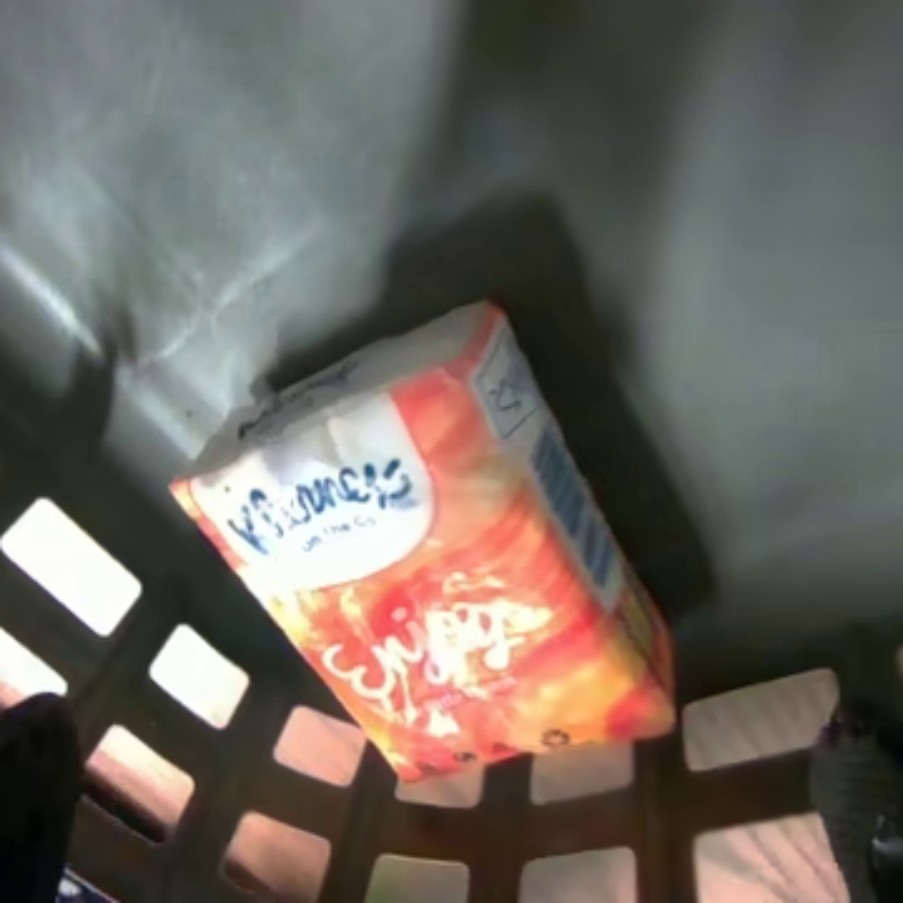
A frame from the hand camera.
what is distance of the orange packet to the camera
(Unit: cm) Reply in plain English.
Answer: Depth: 11.9 cm.
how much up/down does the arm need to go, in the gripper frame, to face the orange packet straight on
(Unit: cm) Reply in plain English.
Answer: It's 0.5 cm up.
